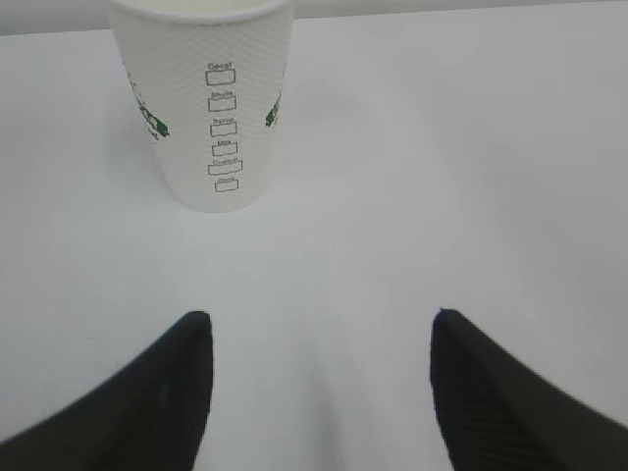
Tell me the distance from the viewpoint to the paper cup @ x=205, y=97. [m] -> 0.202 metres.
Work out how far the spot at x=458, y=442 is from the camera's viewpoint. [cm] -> 9.7 centimetres.
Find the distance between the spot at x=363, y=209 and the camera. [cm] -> 27.6 centimetres.
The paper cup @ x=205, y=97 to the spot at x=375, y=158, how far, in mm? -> 137 millimetres.
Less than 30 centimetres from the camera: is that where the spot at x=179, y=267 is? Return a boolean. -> True
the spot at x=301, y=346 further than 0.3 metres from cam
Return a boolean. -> False
